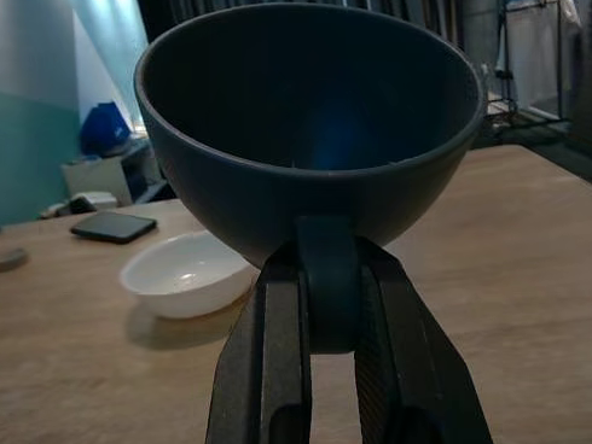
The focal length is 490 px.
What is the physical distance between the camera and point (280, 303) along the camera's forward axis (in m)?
0.080

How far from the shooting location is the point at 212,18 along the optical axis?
0.147 m

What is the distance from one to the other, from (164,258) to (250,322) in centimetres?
51.2

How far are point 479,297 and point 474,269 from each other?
0.185 feet

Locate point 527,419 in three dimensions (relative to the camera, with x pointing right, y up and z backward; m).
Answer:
(0.137, -0.117, -0.310)

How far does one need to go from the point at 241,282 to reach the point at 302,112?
1.106 feet

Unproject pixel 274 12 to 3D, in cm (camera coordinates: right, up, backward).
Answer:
(-0.7, 7.0, -15.9)

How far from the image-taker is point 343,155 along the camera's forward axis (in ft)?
0.586

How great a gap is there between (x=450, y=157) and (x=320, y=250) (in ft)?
0.120

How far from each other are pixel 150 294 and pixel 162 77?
0.362 metres

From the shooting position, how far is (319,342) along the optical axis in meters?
0.092

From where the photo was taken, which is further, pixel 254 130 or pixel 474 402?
pixel 254 130

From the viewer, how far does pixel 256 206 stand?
103 millimetres

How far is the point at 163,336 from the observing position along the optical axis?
1.621 feet

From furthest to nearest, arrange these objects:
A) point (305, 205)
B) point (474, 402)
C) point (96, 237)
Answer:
point (96, 237) → point (305, 205) → point (474, 402)

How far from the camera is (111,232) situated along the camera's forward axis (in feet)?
2.666

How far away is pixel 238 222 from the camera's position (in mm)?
110

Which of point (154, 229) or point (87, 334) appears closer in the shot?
point (87, 334)

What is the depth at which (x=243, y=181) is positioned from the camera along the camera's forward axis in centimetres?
9.8

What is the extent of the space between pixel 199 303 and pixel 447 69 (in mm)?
376

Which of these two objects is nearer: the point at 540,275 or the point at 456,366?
the point at 456,366

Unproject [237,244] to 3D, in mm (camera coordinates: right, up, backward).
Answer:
(-15, -5, -122)

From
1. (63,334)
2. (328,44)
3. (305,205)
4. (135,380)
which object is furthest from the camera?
(63,334)
